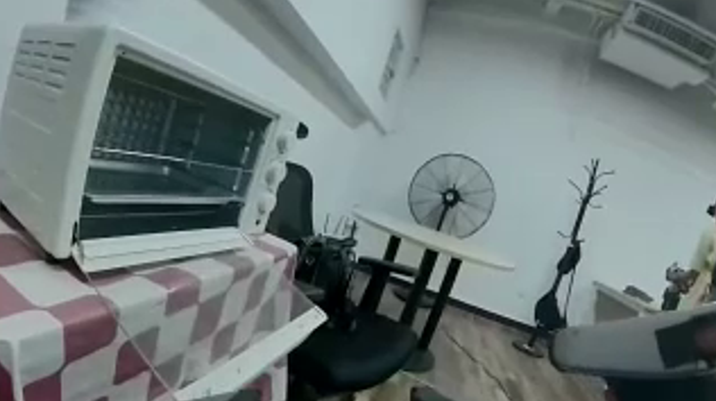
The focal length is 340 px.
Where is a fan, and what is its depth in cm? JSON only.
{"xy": [452, 191], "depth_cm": 297.8}
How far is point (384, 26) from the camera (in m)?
2.13
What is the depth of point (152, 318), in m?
0.37
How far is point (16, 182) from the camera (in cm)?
33.3
